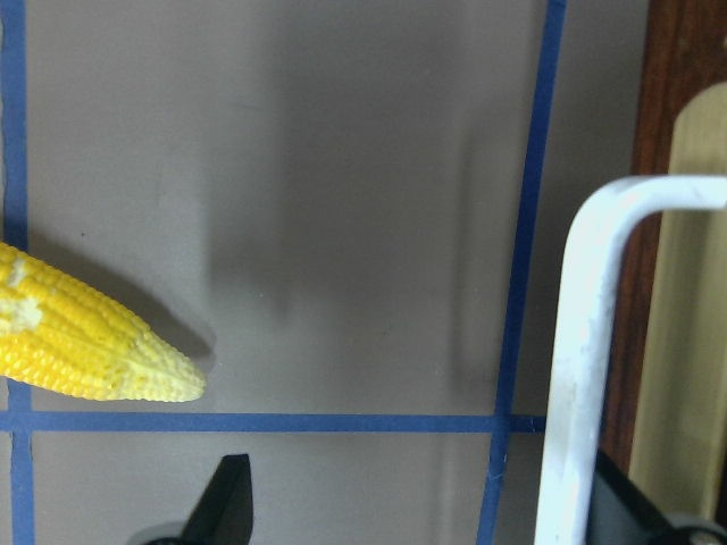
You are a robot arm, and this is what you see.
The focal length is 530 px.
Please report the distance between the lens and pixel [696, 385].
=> About 16.5 centimetres
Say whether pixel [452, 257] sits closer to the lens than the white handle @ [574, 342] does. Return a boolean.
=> False
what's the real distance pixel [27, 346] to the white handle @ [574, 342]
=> About 19.4 centimetres
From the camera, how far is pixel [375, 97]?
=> About 24.8 centimetres
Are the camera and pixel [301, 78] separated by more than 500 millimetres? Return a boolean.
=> False
